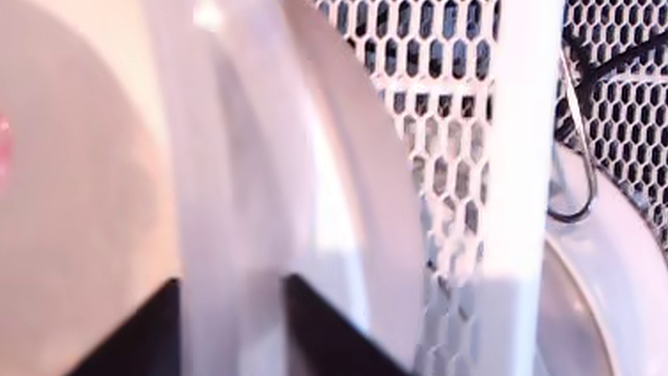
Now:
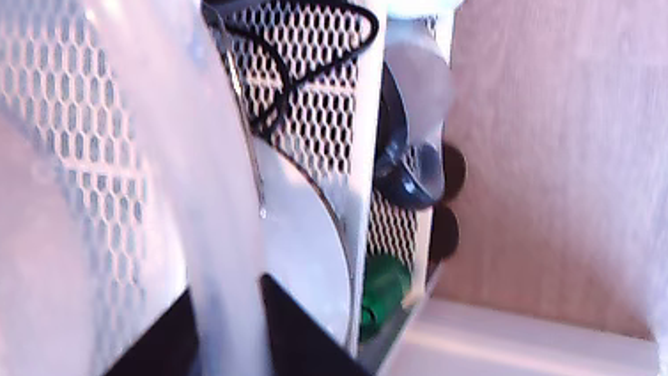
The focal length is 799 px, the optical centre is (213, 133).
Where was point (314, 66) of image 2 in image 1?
[624, 49]
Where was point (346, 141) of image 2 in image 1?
out of view
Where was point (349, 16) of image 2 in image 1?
out of view
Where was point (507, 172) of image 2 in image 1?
out of view
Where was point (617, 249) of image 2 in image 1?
out of view
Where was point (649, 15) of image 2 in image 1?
out of view
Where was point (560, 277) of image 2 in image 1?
out of view
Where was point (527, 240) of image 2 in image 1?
out of view
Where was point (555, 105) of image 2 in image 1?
out of view
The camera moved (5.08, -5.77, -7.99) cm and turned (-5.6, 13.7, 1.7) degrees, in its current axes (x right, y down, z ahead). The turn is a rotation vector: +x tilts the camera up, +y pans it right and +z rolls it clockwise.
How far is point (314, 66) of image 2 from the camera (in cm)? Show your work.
Match in image 1: (624, 49)
Lens distortion: small
Corrected for the turn = (624, 49) rotated by (5.6, -13.7, -1.7) degrees = (406, -29)
Parallax in y = -29 - 66 = -95 px
Pixels from centre = -29 - 133 = -162 px
Depth = (focal length * move down - pixels from centre * move ahead) / parallax = (799 * (-5.77) - (-162) * (-7.99)) / (-95) = (-4610.23 - 1294.38) / (-95) = -5904.61 / (-95) = 62.2 cm
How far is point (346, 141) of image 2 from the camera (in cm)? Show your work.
Match in image 1: out of view, so can't triangulate
Depth: about 62.6 cm
